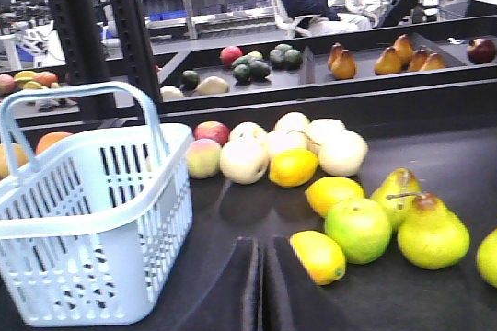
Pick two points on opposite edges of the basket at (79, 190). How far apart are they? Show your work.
True size: about 26.0 cm
Opposite edges: (79, 85), (79, 325)
Apparent size = 325 - 85 = 240 px
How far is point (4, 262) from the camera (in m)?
0.47
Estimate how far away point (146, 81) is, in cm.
102.7
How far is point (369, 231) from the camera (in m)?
0.52
